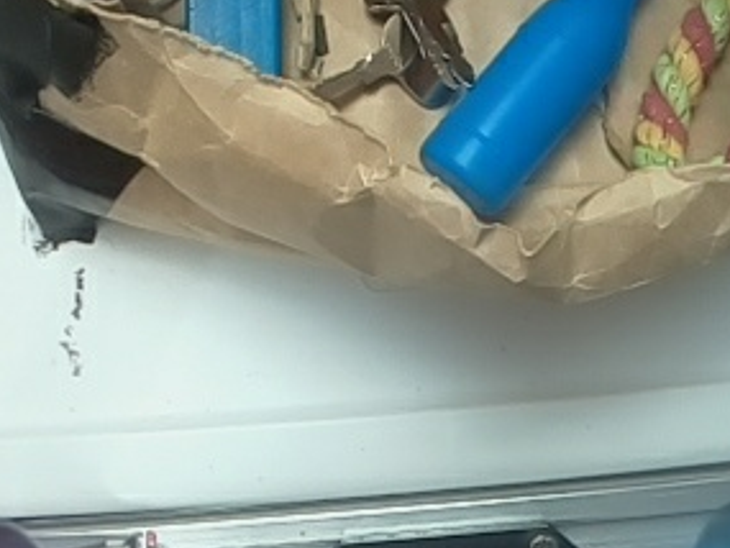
The distance from the camera to the paper basket at 336,180 is 16.2 cm.
Along the camera's viewing axis, pixel 457,149 is 26.1 cm out.
A straight line from the white lid at 411,359 to the paper basket at 336,180 would be 13.0 cm long.
In this image, the depth of the white lid at 411,359 is roughly 28.1 cm.
Straight-line distance, the blue rectangular box at 236,3 to pixel 439,362: 13.2 cm.
